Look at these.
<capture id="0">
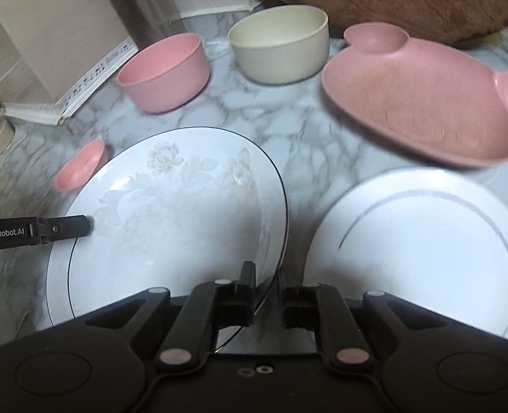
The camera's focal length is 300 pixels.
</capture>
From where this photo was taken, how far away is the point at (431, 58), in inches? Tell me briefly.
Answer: Its depth is about 9.9 inches.
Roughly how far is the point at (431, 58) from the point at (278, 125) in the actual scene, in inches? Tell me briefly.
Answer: 7.3 inches or so.
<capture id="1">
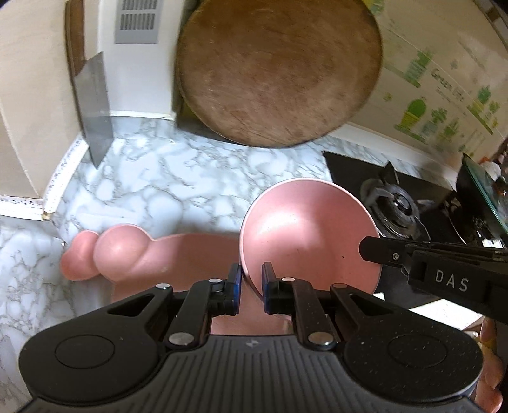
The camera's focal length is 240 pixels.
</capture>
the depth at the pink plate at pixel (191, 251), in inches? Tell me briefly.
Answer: Roughly 11.0 inches.
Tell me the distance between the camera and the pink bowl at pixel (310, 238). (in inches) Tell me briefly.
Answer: 8.2 inches.
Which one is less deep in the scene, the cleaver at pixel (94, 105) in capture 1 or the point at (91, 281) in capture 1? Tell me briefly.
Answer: The point at (91, 281) in capture 1 sits closer.
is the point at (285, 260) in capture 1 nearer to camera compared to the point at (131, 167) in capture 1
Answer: yes
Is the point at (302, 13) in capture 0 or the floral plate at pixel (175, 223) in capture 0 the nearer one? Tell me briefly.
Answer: Looks like the floral plate at pixel (175, 223) in capture 0.
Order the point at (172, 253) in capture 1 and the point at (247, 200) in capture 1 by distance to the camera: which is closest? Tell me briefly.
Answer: I'd say the point at (172, 253) in capture 1.
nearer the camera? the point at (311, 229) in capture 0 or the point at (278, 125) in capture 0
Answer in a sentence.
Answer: It looks like the point at (311, 229) in capture 0 is nearer.
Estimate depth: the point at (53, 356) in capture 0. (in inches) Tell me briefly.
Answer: Close to 1.9 inches.
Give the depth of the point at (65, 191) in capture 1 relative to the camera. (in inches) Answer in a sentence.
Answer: The camera is 10.8 inches from the point at (65, 191) in capture 1.
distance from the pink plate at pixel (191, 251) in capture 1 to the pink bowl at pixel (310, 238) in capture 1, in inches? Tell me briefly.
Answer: About 5.8 inches apart.
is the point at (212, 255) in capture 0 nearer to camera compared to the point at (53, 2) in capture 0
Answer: yes
